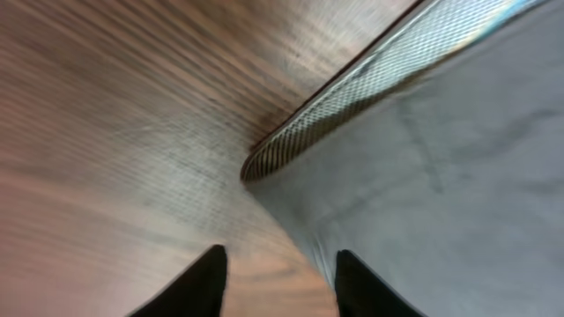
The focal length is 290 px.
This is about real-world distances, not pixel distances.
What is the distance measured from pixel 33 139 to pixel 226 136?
0.077 m

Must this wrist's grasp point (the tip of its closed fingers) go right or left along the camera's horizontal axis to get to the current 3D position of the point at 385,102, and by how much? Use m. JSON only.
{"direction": "right", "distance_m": 0.042}

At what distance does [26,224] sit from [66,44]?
0.091 m

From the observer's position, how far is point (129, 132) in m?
0.114

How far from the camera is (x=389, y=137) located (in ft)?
0.398

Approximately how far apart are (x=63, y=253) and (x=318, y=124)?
0.141 m

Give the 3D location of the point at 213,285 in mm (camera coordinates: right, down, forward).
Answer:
(-19, 35, 78)

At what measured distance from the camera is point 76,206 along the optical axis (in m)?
0.129

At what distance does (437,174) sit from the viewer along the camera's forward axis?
13.2 centimetres

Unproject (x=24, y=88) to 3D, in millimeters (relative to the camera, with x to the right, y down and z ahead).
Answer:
(-94, -26, 103)

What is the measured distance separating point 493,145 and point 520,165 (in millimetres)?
20

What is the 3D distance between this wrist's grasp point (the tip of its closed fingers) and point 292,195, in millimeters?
42

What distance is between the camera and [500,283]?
173mm

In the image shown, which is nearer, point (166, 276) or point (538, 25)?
point (538, 25)

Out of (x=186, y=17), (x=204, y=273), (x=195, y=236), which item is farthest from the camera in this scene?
(x=195, y=236)

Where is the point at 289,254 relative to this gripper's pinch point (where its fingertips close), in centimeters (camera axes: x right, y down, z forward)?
(0.4, 1.6, 5.5)

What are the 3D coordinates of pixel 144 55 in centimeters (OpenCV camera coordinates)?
(-4.9, -3.7, 10.1)

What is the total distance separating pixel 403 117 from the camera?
11.7 cm

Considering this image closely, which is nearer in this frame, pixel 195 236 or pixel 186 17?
pixel 186 17

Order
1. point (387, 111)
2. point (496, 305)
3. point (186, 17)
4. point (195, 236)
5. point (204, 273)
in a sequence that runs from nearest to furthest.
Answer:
point (204, 273) < point (186, 17) < point (387, 111) < point (195, 236) < point (496, 305)

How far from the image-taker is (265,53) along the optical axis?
0.337 ft

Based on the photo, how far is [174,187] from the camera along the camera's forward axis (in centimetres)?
12.7

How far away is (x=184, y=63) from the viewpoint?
10.3 centimetres

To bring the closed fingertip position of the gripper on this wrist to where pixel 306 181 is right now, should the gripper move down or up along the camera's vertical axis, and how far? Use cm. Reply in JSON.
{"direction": "up", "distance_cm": 2.3}

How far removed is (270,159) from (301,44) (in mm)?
48

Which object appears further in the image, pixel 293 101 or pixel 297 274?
pixel 297 274

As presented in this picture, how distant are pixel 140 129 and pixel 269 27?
0.063 metres
